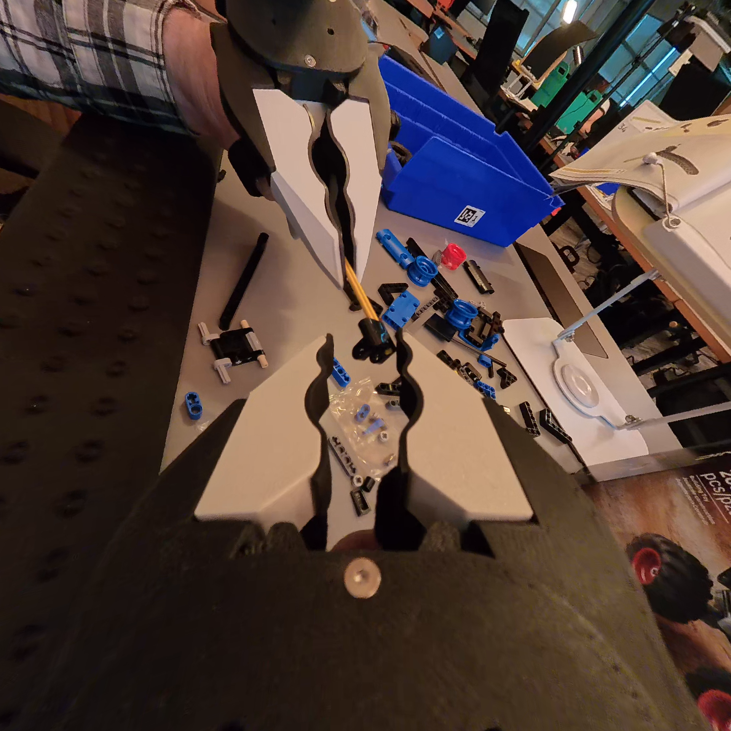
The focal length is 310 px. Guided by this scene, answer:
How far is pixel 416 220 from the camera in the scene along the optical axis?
449 mm

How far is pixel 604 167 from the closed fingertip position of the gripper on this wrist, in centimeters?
39.8

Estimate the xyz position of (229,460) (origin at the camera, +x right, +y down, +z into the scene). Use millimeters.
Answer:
(-33, 23, 73)

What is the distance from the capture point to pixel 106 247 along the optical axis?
0.191 m

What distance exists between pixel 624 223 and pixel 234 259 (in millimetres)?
378

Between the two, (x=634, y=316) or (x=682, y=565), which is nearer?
(x=682, y=565)

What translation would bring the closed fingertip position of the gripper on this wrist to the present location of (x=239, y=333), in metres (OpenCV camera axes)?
(-0.091, -0.008, 0.067)

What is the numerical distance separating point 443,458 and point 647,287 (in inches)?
80.68

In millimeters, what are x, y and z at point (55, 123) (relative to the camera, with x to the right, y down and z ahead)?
(-493, -385, 487)

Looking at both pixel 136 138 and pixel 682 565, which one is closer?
pixel 682 565

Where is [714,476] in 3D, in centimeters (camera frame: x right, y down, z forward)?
(22.7, 7.2, 19.9)

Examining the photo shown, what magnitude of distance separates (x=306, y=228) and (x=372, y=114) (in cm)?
8.0

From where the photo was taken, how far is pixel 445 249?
0.413 meters

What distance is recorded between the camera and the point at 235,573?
0.050m

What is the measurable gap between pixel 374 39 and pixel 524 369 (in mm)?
789

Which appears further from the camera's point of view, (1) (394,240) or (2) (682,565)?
(1) (394,240)

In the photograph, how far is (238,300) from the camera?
9.13 inches

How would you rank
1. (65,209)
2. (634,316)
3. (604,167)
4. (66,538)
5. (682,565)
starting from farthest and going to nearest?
1. (634,316)
2. (604,167)
3. (682,565)
4. (65,209)
5. (66,538)

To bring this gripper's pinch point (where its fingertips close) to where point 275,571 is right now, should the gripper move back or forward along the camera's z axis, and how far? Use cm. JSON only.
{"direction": "back", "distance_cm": 10.2}

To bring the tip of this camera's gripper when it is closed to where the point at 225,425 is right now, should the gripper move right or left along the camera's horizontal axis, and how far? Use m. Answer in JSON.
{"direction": "left", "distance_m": 0.038}

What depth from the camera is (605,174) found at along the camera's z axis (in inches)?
13.37

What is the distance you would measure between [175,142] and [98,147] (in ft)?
0.215

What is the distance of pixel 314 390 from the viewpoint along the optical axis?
0.325ft

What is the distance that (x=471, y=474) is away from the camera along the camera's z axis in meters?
0.071

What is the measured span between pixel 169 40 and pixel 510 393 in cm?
40.2

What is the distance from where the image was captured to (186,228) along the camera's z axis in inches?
9.05

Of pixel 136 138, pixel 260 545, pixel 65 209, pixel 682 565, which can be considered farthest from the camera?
pixel 136 138
